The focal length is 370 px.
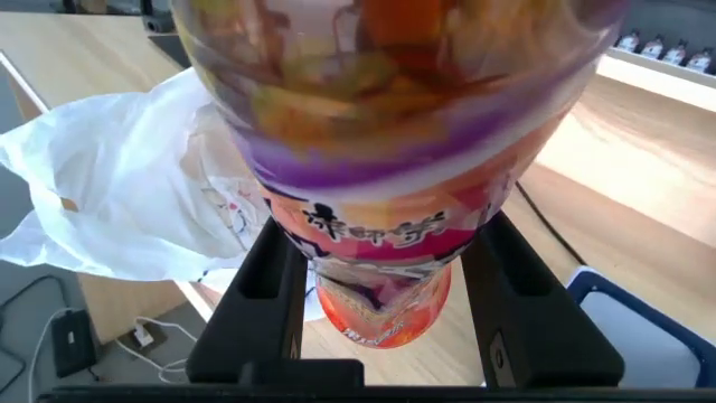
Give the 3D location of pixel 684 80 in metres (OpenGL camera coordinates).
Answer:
(0.317, 0.121, -0.350)

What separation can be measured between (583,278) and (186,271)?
0.267 metres

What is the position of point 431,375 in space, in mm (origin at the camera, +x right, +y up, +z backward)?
(50, -114, -244)

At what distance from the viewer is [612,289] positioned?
242 millimetres

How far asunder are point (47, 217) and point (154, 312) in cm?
118.4

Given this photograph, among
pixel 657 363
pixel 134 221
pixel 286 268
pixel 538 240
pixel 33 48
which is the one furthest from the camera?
pixel 33 48

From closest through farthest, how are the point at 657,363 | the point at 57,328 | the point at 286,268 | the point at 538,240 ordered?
the point at 286,268, the point at 657,363, the point at 538,240, the point at 57,328

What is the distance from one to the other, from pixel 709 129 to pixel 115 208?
1.986 feet

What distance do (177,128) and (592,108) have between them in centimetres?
51.1

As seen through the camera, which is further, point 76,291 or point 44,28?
point 76,291

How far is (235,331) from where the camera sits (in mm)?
73

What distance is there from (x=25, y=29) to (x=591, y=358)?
0.877 metres

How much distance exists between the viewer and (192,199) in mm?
331

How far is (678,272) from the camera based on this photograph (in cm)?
39.4

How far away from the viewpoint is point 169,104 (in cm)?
35.0

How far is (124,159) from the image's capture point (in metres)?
0.304

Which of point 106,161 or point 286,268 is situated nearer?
point 286,268

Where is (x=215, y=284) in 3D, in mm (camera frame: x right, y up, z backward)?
(-94, -54, -246)

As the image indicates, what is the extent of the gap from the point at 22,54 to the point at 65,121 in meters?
0.428

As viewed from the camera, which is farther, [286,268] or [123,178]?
[123,178]

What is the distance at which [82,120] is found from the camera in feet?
0.890

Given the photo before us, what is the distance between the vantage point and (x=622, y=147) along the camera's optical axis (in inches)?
18.92

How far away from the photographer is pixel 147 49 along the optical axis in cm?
64.0
